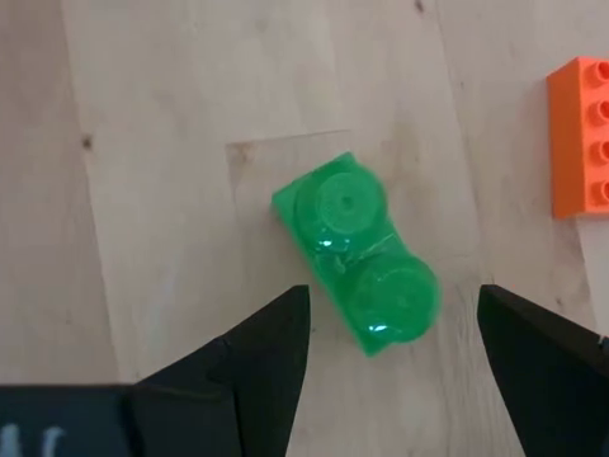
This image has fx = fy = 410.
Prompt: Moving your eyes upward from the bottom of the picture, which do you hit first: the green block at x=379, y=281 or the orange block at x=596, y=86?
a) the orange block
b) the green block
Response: b

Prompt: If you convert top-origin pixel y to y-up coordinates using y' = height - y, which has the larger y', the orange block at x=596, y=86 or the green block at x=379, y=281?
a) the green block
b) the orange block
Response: b

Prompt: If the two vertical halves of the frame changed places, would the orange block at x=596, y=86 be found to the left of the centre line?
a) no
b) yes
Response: b

